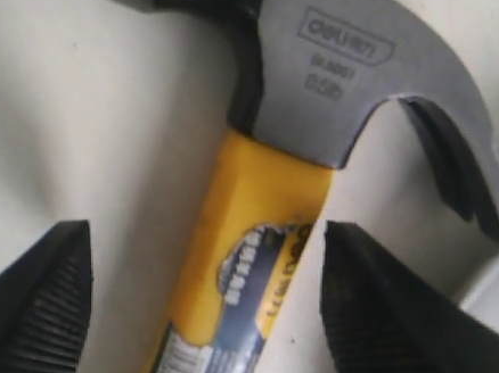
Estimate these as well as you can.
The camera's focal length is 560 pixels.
How far across, left or right, is the handle @ (266, 199) from the jaws? -> 11 mm right
Measure how far the hammer sits above or below the gripper's centerline in the wrist view. -> 44 mm up
left or right for the hammer -> right
how far away is the handle @ (266, 199) from the camera in this shot -> ~118 mm
What forward advance puts the fingertips level with the hammer? -> ~8 mm
According to the camera on the gripper, do we move up or down to point at the handle @ (266, 199)? -> up
